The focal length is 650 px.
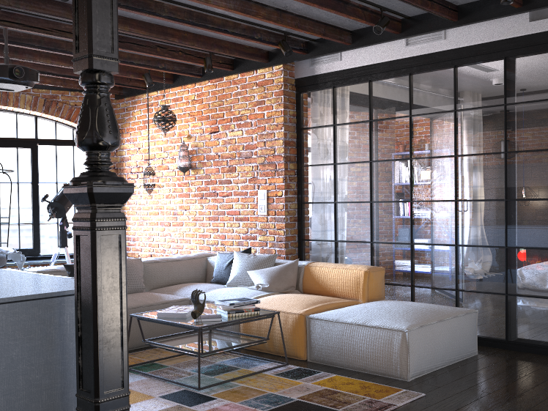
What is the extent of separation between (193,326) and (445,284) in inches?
94.8

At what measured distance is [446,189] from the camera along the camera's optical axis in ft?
18.0

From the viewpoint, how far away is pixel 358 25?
5683mm

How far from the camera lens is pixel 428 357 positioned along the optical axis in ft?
14.5

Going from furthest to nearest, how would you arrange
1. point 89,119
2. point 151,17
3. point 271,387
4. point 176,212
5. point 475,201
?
point 176,212, point 475,201, point 151,17, point 271,387, point 89,119

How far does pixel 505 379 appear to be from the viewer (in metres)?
4.28

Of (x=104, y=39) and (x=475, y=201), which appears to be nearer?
(x=104, y=39)

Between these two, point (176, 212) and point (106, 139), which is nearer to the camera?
point (106, 139)

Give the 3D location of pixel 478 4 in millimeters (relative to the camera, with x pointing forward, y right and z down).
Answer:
(5025, 1575, -1543)

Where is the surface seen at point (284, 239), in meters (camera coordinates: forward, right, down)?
(6.51, 0.11, 0.35)

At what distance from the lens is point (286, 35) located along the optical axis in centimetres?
585

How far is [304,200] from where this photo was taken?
659cm

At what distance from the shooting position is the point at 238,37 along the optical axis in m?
5.57

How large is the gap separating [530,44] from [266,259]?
2899 millimetres

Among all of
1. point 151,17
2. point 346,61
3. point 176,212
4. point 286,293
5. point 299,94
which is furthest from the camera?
point 176,212

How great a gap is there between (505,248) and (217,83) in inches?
142

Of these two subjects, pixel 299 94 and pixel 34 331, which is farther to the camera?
pixel 299 94

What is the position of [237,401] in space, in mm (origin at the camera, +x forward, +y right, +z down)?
(3856, -216, 1168)

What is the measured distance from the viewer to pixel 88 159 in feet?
7.98

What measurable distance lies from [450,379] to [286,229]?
262 cm

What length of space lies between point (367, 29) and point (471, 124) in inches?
49.3

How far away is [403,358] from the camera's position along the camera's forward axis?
427cm

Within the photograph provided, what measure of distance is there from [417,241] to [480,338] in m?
0.98
